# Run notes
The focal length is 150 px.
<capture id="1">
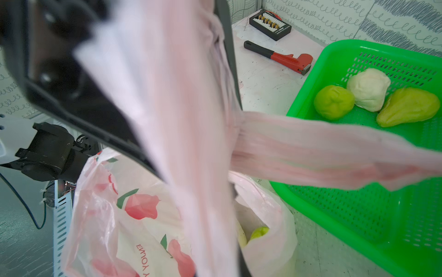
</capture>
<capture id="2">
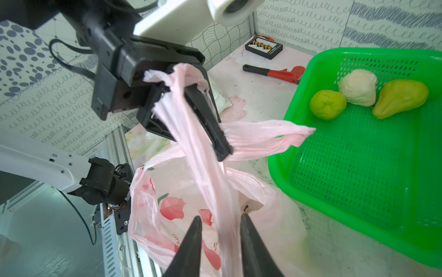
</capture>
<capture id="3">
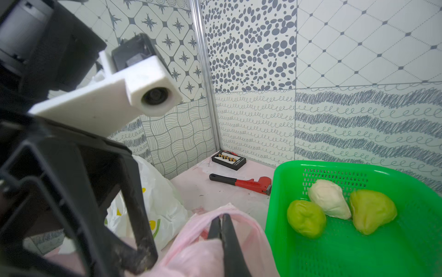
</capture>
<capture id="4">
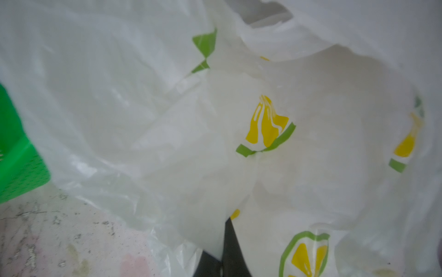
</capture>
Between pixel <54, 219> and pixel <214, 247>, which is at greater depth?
Pixel <54, 219>
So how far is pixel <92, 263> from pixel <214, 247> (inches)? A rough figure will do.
Roughly 11 inches
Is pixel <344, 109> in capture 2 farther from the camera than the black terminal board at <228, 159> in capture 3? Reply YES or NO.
NO
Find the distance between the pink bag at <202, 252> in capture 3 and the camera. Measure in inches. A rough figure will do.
Roughly 3 inches
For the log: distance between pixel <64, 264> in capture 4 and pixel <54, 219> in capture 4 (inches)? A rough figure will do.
Roughly 3 inches
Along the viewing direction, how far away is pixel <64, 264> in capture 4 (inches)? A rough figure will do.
Roughly 9 inches
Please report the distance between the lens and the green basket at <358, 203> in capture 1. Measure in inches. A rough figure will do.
Roughly 11 inches
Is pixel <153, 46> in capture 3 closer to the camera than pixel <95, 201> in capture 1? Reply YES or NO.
YES
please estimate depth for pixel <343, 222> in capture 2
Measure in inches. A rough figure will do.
Roughly 9 inches
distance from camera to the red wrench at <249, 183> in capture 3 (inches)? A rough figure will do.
Roughly 19 inches
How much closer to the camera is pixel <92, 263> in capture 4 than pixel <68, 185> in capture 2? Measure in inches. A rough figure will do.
3 inches
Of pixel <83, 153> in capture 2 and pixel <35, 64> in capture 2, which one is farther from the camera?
Pixel <83, 153> in capture 2
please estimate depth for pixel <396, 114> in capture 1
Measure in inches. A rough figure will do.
Roughly 12 inches
